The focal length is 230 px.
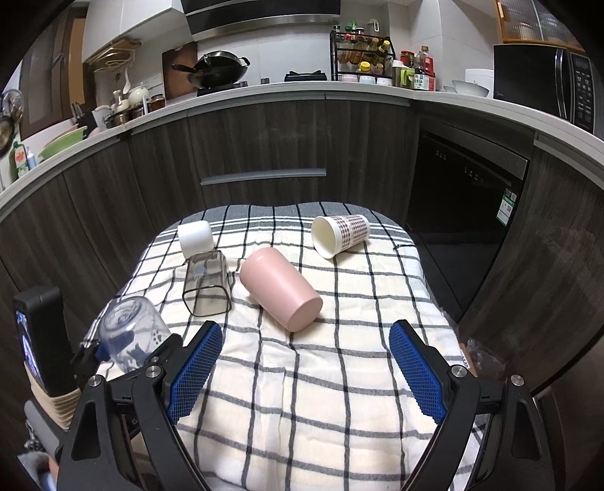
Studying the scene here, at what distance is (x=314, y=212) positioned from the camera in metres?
0.548

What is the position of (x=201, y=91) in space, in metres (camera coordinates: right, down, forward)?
(-0.540, -0.868, 0.883)

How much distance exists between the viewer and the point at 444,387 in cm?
6.2

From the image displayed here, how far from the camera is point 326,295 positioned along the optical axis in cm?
34.7

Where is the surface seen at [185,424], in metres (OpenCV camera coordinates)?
(-0.135, 0.187, 0.188)

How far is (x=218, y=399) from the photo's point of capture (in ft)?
0.718

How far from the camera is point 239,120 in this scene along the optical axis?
823mm

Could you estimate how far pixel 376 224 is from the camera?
1.635 feet

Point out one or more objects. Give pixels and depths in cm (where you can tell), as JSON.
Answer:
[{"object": "dishwasher", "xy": [464, 200], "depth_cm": 57.6}, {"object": "cloth", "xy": [340, 397], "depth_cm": 22.4}, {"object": "white cup", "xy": [195, 235], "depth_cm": 39.9}, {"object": "clear square cup", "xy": [207, 283]}, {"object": "patterned paper cup", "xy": [340, 234], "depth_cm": 37.9}, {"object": "pink cup", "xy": [281, 289], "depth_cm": 28.3}]

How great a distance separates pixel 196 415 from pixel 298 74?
1.280m

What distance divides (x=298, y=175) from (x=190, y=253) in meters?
0.711

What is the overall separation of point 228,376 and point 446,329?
0.300 metres

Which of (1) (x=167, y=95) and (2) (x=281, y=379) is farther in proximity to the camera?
(1) (x=167, y=95)

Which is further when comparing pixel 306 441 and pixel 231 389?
pixel 231 389

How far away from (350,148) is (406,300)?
790 millimetres

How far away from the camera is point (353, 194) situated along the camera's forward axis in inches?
41.12

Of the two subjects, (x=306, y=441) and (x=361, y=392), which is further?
(x=361, y=392)

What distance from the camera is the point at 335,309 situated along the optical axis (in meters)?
0.326
